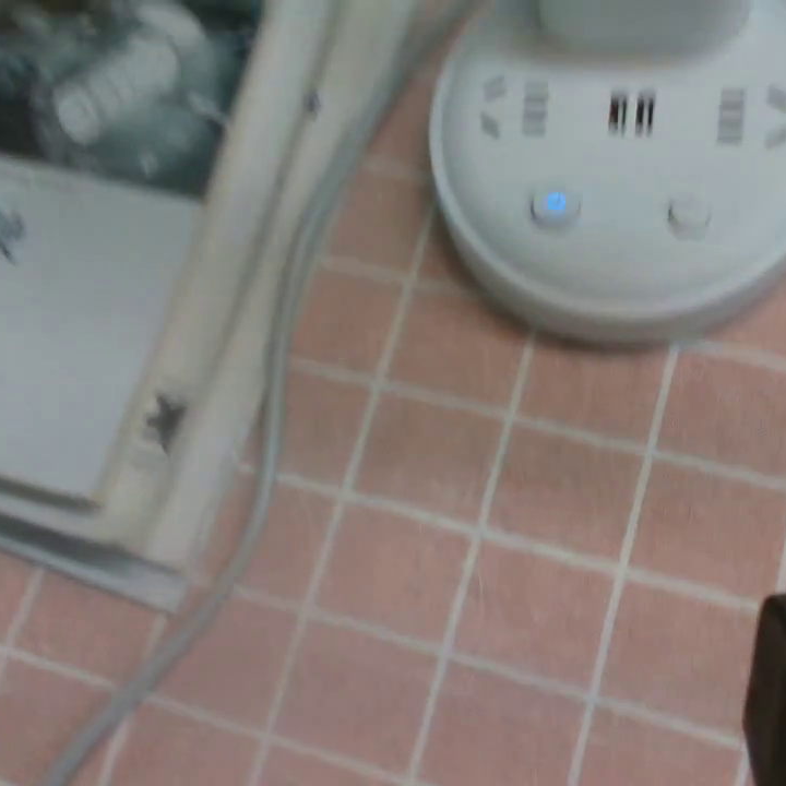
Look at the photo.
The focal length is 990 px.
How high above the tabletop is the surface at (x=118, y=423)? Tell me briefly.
Its height is 3.6 centimeters.

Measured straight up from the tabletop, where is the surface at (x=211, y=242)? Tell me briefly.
It's 3.0 centimeters up.

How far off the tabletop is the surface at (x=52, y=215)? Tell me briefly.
Its height is 3.7 centimeters.

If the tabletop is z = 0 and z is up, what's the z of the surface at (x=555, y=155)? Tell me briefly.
It's 3.1 centimeters up.

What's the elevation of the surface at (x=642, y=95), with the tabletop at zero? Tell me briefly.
It's 3.0 centimeters up.

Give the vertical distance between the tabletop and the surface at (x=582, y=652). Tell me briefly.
Its height is 0.0 centimeters.

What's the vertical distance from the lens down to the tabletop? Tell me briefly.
The camera is at 32.4 centimeters.

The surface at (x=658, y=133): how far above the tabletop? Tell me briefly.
Its height is 3.1 centimeters.

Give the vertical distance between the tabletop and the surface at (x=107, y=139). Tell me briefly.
It's 3.7 centimeters up.

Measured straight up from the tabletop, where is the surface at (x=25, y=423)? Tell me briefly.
It's 3.8 centimeters up.

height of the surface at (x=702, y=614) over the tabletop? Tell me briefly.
It's 0.0 centimeters up.

